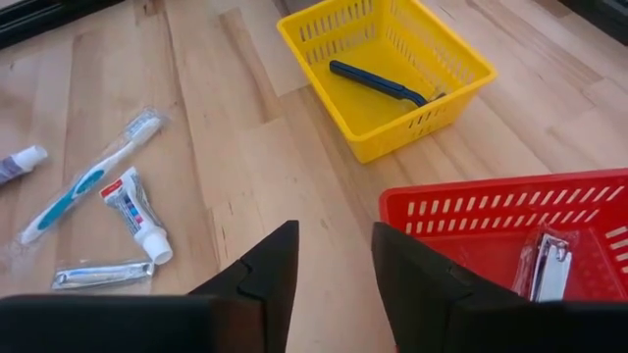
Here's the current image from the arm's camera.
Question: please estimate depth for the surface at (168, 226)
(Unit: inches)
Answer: 10.5 in

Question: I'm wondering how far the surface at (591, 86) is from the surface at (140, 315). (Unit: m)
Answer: 0.349 m

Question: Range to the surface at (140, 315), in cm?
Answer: 3.3 cm

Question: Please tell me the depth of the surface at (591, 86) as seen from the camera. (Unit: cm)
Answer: 26.0 cm

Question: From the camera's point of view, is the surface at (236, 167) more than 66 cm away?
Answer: no

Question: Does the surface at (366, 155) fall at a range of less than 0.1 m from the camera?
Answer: no

